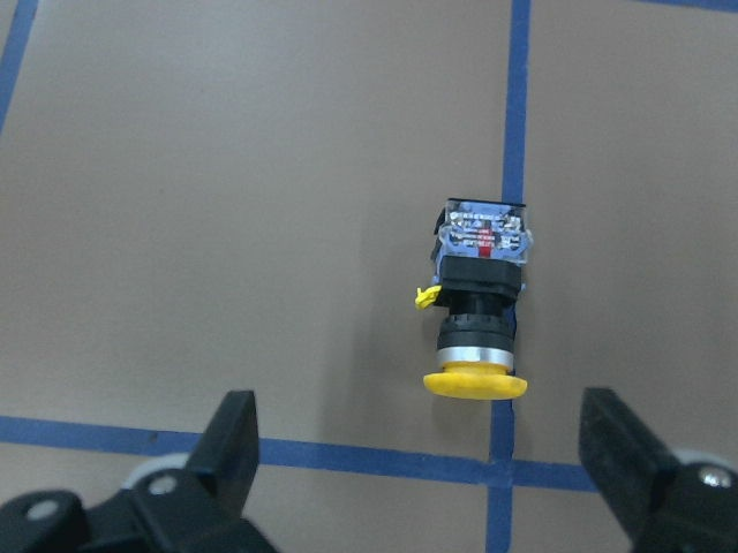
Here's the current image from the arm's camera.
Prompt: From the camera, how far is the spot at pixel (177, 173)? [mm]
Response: 243 millimetres

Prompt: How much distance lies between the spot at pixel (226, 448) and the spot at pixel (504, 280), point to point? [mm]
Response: 126 millimetres

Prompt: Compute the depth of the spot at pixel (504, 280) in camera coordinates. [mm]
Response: 207 millimetres

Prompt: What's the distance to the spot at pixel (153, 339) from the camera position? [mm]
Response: 225 millimetres

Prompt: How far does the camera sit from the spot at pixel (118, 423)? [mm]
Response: 216 millimetres

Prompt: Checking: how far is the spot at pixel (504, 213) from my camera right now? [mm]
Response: 216 millimetres

